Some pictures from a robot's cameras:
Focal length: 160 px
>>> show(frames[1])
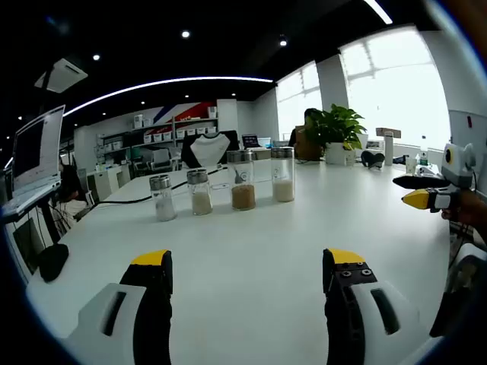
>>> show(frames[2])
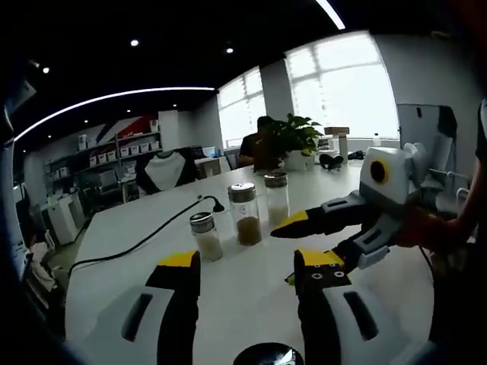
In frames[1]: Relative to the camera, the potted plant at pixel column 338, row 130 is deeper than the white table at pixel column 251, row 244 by 55.7 centimetres.
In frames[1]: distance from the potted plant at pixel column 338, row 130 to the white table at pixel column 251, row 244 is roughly 84.5 centimetres
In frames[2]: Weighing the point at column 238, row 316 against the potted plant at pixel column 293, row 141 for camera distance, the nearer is the point at column 238, row 316.
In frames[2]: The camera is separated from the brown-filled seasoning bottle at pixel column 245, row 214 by 30.6 centimetres.
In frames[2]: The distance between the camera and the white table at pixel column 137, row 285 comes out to 19.5 centimetres.
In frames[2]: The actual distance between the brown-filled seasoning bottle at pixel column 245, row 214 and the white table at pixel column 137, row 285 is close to 26.2 centimetres.
